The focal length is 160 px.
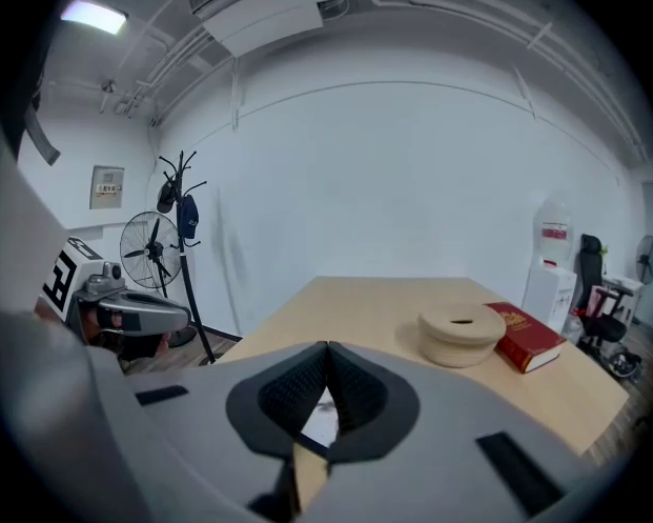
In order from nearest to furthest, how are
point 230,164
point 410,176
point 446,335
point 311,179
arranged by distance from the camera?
point 446,335 < point 410,176 < point 311,179 < point 230,164

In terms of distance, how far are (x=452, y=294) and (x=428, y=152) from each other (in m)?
0.838

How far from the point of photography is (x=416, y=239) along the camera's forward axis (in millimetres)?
878

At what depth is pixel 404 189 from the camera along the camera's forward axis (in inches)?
33.37

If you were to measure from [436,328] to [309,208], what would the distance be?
949 millimetres

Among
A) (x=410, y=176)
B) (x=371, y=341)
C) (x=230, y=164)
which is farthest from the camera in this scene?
(x=230, y=164)

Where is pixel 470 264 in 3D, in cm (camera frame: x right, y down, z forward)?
(91.9, 1.6, 80.6)

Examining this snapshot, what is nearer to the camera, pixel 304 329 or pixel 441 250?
pixel 304 329

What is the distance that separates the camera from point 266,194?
3.524 ft

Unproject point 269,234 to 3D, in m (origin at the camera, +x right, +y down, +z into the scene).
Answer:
(-0.417, -0.202, 1.121)

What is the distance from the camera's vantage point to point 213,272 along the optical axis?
4.448 feet

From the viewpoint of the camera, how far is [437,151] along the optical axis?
0.744 metres

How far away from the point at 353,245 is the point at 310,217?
33.8cm

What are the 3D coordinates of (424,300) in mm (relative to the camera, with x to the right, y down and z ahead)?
(411, 162, 594)

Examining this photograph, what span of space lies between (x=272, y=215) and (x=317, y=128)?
68.1cm

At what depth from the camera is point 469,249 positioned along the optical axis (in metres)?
0.796

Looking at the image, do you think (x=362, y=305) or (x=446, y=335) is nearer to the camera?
(x=446, y=335)

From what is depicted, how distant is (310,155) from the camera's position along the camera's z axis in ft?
3.106

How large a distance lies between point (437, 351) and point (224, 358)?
49.9cm

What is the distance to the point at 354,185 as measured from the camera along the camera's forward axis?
3.010 ft

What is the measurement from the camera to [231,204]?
46.12 inches

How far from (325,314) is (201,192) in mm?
1654

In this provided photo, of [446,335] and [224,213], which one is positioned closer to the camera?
[446,335]
